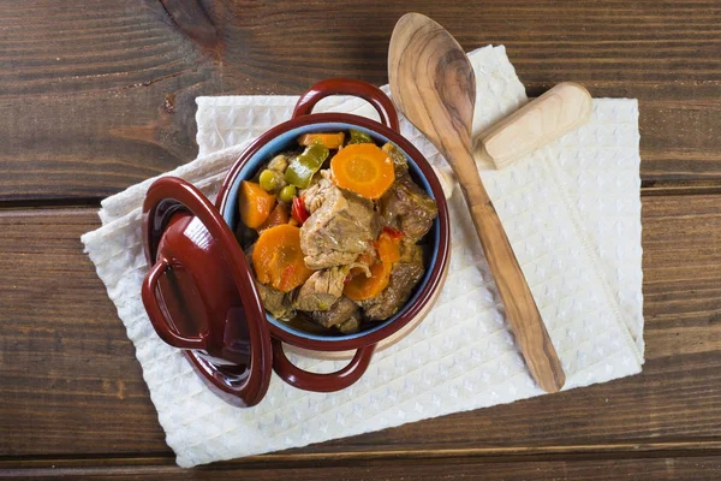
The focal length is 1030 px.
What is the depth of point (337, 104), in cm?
56.3
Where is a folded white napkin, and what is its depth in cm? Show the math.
Position in the image: (468, 316)
Endpoints: (136, 350), (636, 230)
Size in pixels = √((636 - 136)² + (350 - 230)²) = 514 px
Physical size ≈ 28.4 cm
Depth = focal length · physical size / size in pixels = 1030 · 28.4 / 514 = 56.9 cm
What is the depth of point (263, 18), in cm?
58.1
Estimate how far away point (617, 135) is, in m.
0.572
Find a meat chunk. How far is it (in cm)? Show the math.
Position in the image: (338, 230)
Endpoints: (307, 265), (367, 200)
Size in pixels = √((367 - 307)² + (265 - 200)²) = 88 px
Physical size ≈ 4.0 cm
Depth = focal length · physical size / size in pixels = 1030 · 4.0 / 88 = 46.8 cm
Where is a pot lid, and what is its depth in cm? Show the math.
Position in the image: (203, 292)
Endpoints: (160, 179), (251, 405)
Size in pixels = √((251 - 160)² + (405 - 179)²) = 244 px
Physical size ≈ 11.2 cm
Depth = focal length · physical size / size in pixels = 1030 · 11.2 / 244 = 47.3 cm
